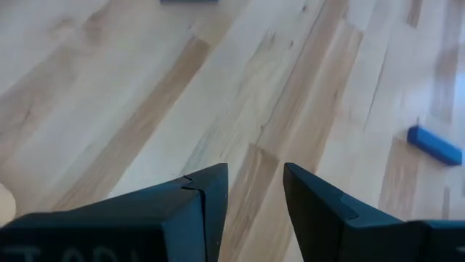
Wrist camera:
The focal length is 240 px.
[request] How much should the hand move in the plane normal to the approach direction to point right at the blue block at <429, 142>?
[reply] Right 25 cm / down 6 cm
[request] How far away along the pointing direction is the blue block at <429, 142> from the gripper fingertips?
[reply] Approx. 19 cm
